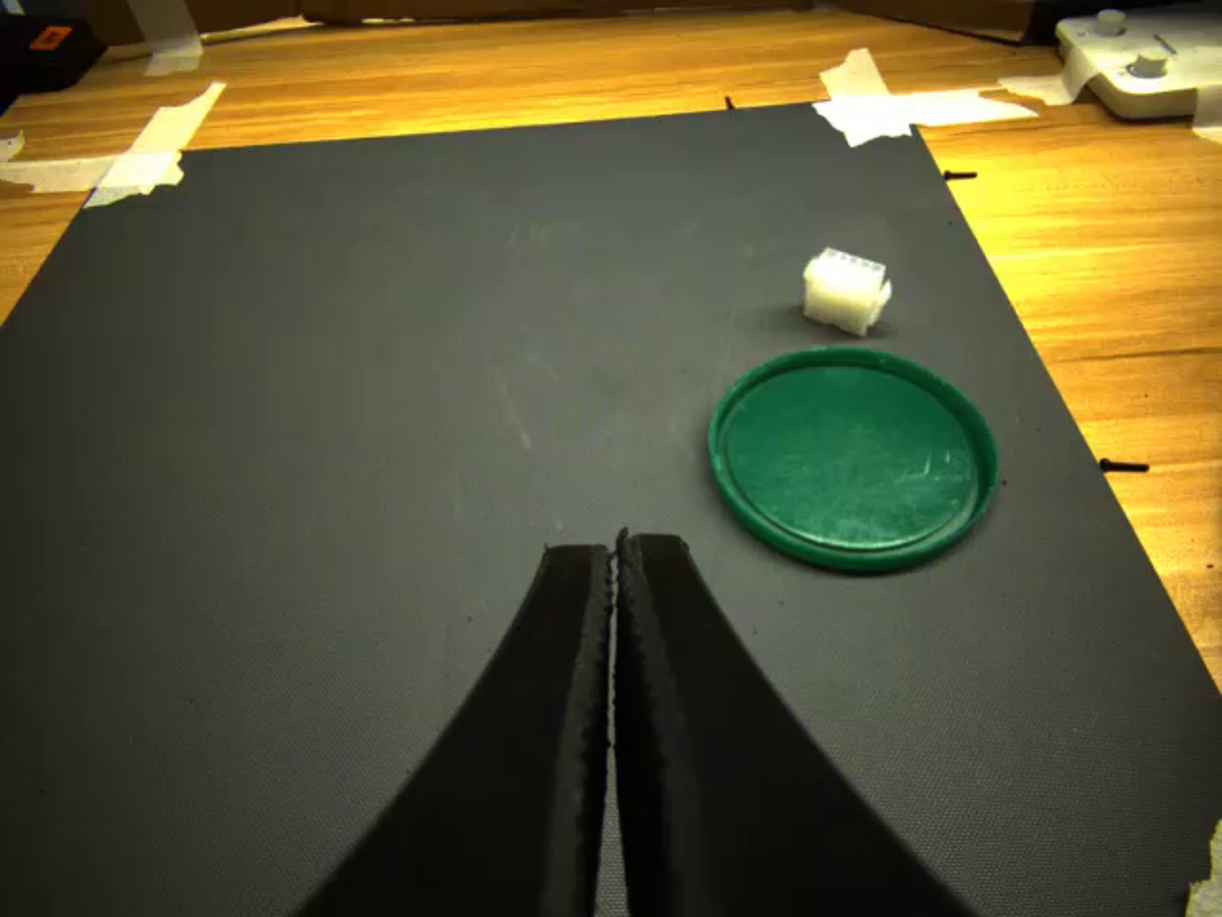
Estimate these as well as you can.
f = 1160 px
The green lid — how wide is it in reality, in inches? ~3.1 in.
Width of the white terminal please. I need it in inches. ~1.1 in.
What's the depth to the green lid, in inches? ~13.1 in.
How far away does the white terminal sit from the point where this was shot, in inches? ~14.5 in.
